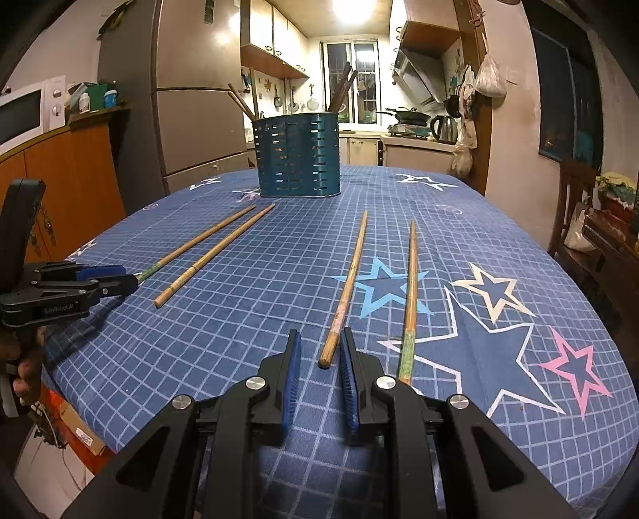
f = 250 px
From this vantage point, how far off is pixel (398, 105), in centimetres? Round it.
Estimated at 260 centimetres.
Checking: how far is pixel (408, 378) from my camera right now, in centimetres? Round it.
I'd estimate 10 centimetres.
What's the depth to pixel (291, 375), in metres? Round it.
Its depth is about 0.09 metres.
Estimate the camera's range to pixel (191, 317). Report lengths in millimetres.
The camera is 155 millimetres from pixel (191, 317).
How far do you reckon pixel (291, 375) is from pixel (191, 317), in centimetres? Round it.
I get 10 centimetres.
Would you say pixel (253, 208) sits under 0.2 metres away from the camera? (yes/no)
no
